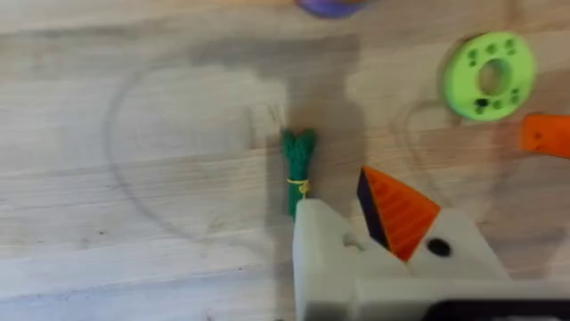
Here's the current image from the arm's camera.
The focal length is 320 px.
the green disc width (real): 9.1 cm
